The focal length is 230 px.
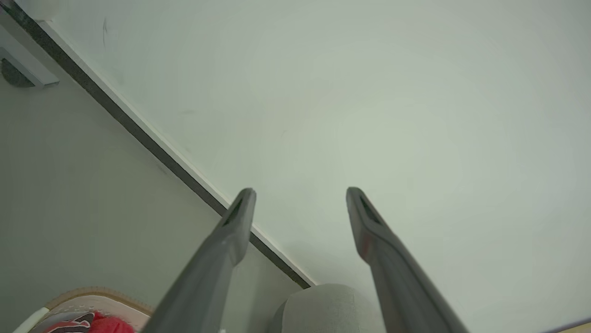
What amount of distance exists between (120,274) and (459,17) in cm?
84.9

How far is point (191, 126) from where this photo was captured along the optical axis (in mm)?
601

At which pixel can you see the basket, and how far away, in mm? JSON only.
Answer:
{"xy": [87, 298], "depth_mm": 295}

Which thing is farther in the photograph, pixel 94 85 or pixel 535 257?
pixel 535 257

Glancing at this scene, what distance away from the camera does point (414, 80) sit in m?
0.515

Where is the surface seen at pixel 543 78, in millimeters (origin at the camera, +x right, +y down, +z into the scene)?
(572, -188, 481)

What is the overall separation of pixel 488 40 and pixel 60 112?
933mm

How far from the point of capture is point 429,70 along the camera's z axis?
501mm

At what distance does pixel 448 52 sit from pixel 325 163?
15.19 inches

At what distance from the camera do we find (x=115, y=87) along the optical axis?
1.794 ft

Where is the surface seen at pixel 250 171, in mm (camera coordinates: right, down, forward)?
(-129, 34, 673)

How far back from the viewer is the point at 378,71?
51.1cm

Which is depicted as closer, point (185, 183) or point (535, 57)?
point (535, 57)

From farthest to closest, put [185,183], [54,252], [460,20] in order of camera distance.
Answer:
[185,183], [460,20], [54,252]

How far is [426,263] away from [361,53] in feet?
2.726

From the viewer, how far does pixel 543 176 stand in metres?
0.631

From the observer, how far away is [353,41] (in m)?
0.480

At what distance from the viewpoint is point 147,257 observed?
1.594ft
